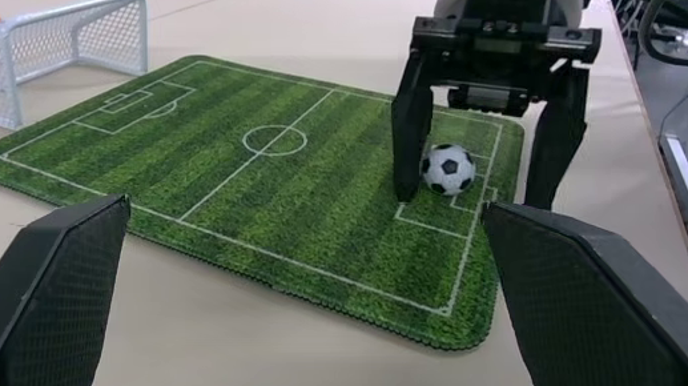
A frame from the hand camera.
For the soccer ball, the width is 2.2 cm.
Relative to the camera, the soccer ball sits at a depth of 23.3 cm.
